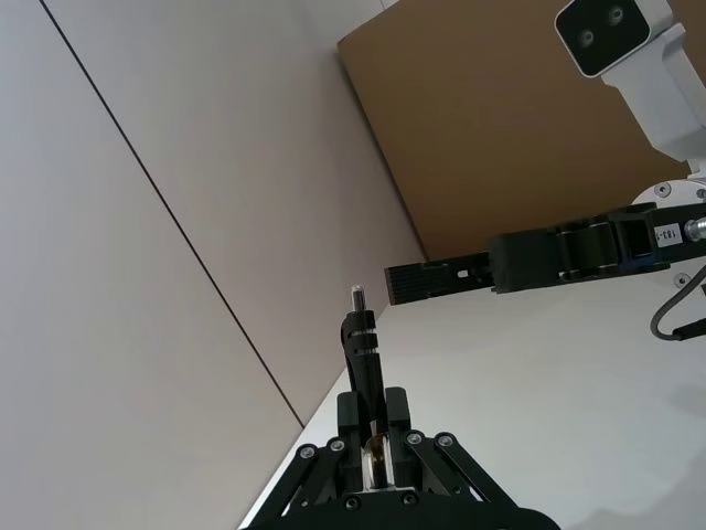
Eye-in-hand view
Comparing the spot at column 281, row 328 and the pen near column 362, row 353, the smaller distance from the camera belongs to the pen near column 362, row 353.
The camera depth at the spot at column 522, row 177 is 32.9 inches.
In this photo, of the spot at column 244, row 256 and the spot at column 509, row 77, the more distant one is the spot at column 509, row 77.
Between the spot at column 416, row 107 and the spot at column 42, row 91, the more distant from the lens is the spot at column 416, row 107.
The camera sees the spot at column 246, row 65 at a depth of 27.9 inches.
